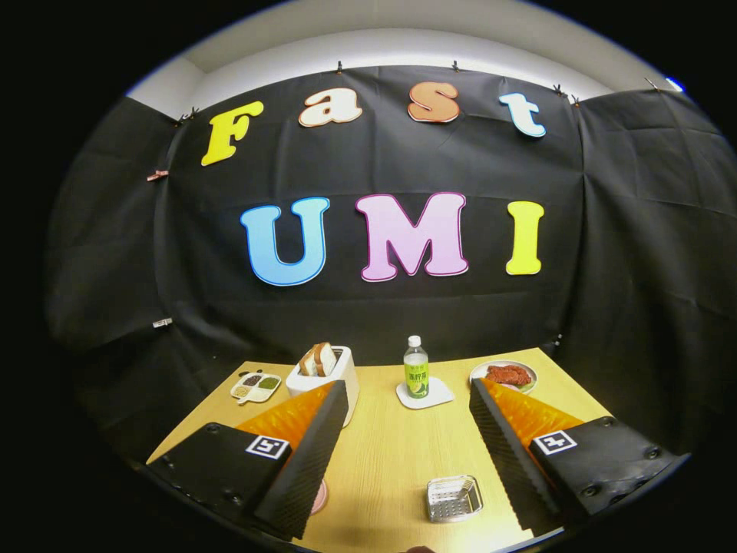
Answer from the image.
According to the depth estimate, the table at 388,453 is 16 inches from the camera.
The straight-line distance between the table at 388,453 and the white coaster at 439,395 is 10 inches.
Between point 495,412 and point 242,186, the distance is 39 inches.
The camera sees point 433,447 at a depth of 16 inches.
